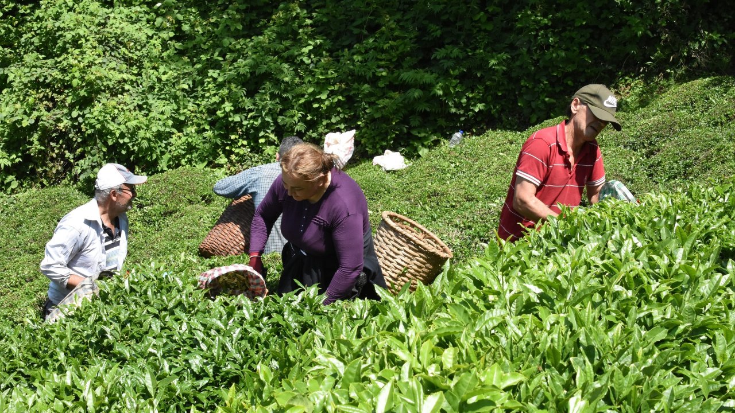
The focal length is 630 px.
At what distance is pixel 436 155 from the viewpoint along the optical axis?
898 cm

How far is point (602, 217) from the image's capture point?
353cm

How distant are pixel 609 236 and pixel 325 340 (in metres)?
1.69

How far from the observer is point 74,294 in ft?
12.0

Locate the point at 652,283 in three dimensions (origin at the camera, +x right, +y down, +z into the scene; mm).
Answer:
(1198, 325, 2639)

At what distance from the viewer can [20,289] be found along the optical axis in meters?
6.75

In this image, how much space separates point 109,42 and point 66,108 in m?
1.43

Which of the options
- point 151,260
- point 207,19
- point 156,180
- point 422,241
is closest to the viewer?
point 151,260

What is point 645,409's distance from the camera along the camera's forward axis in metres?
1.92

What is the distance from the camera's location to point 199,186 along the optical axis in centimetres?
893

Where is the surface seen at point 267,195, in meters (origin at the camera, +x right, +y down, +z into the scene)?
(-0.66, -0.07, 4.13)

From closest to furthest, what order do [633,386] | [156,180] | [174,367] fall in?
[633,386]
[174,367]
[156,180]

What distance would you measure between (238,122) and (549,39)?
5.03 meters

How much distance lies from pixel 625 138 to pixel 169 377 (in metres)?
6.78

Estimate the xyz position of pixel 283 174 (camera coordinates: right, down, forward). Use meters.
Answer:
(-0.49, -0.18, 3.62)

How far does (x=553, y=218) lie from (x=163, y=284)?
2229 mm

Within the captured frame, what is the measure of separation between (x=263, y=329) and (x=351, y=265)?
860mm

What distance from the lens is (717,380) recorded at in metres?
2.12

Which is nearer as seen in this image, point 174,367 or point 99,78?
point 174,367

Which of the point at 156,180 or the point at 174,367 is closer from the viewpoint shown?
the point at 174,367

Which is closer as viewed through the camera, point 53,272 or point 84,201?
point 53,272

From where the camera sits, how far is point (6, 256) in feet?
25.5

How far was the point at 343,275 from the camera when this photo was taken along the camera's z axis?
3732 mm
